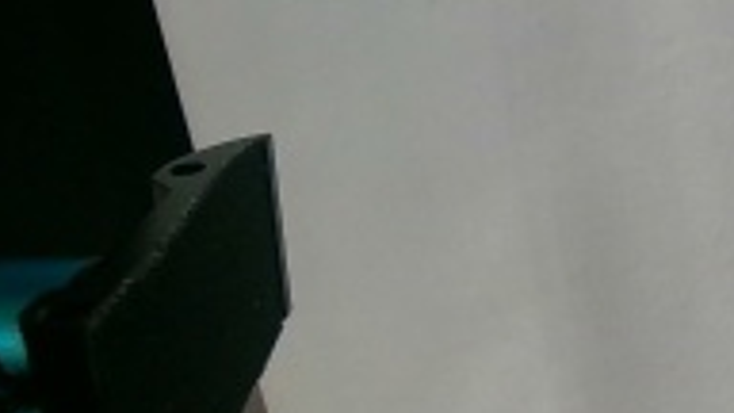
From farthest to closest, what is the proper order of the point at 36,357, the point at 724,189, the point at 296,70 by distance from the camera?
the point at 296,70 > the point at 724,189 > the point at 36,357

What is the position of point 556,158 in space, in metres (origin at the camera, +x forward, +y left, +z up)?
(0.229, -0.053, 0.013)

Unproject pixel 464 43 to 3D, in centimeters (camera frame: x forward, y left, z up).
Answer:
(23.0, -2.7, 4.6)

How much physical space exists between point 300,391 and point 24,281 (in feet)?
0.59

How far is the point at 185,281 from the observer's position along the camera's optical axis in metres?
0.08

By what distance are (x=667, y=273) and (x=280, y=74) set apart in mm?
123

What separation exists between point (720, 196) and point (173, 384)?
0.18m

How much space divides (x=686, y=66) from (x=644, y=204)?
0.04m

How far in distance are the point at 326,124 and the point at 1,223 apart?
161 millimetres

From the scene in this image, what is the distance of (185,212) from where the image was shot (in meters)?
0.08

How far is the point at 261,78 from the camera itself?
0.24m

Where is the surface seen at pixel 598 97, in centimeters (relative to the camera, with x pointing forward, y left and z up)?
(22.4, -6.4, 3.0)

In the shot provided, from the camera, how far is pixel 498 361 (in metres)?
0.24

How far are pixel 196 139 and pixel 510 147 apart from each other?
0.295ft

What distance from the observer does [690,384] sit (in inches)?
9.13

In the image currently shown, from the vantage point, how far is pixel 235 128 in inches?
9.75

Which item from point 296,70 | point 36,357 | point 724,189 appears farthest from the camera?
point 296,70

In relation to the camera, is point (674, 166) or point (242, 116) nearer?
point (674, 166)

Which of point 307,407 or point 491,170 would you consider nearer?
point 491,170

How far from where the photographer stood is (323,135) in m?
0.24

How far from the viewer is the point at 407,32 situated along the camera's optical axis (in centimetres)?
23.3

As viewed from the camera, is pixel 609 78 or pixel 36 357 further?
pixel 609 78

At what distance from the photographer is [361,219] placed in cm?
24.4
